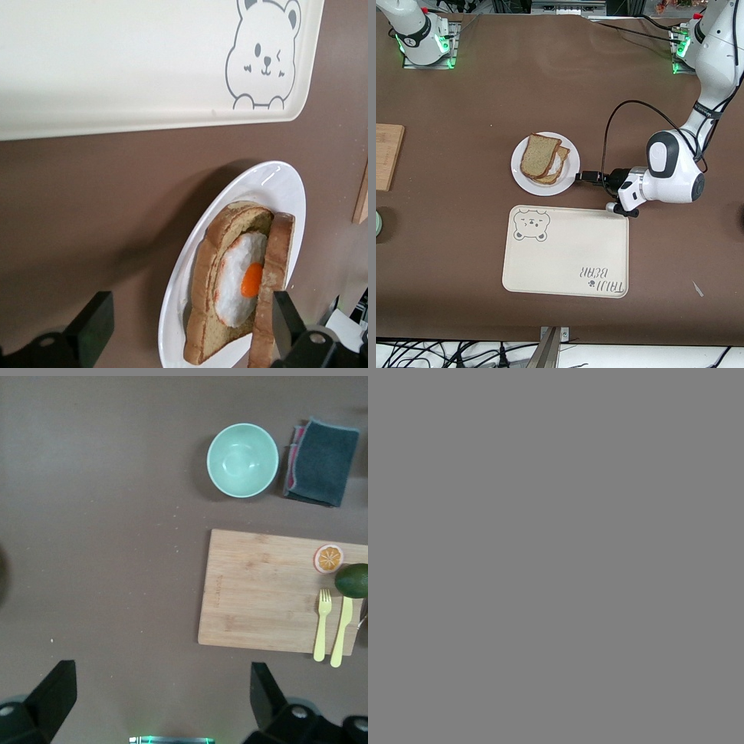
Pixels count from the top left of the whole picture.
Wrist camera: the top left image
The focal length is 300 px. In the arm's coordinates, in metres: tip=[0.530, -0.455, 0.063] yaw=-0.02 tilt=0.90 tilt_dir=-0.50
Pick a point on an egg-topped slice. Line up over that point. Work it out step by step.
Egg-topped slice: pixel (236, 284)
Spot straight below the gripper: (127, 252)
Error right in the image ≈ 0.077 m
Error up in the image ≈ -0.063 m
Image right, in the arm's axes = (cos(yaw), sin(yaw)) = (cos(-0.02), sin(-0.02)) = (1.000, -0.020)
Image up, in the arm's axes = (-sin(yaw), cos(yaw)) = (0.020, 1.000)
Move = error right × image right + error up × image up = 0.077 × (1.000, -0.020) + (-0.063) × (0.020, 1.000) = (0.076, -0.065) m
New position = tip + move = (0.530, -0.455) + (0.076, -0.065) = (0.606, -0.520) m
Distance to move = √(0.076² + (-0.065)²) = 0.100 m
Already lined up (within 0.02 m)? 0.100 ≥ 0.02, so no
